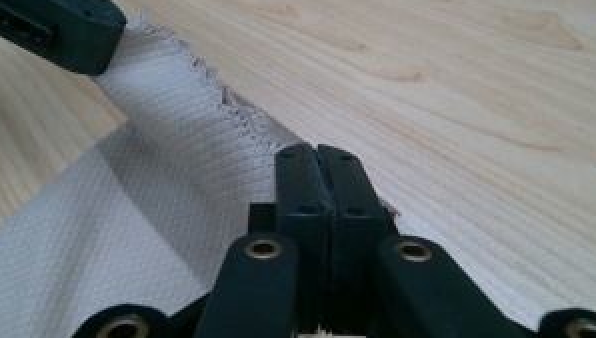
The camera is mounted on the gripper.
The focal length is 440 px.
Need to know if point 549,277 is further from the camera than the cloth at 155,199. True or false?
false
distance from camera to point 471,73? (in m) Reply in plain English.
Looking through the camera, point 471,73 is about 0.206 m away.
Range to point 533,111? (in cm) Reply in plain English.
Point 533,111 sits 19.1 cm from the camera.
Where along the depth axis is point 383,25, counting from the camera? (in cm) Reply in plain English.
The distance from the camera to point 383,25 is 22.9 cm.
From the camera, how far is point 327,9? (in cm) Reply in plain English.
The distance between the lens and point 327,9 is 24.0 cm.
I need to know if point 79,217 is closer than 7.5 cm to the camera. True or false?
false
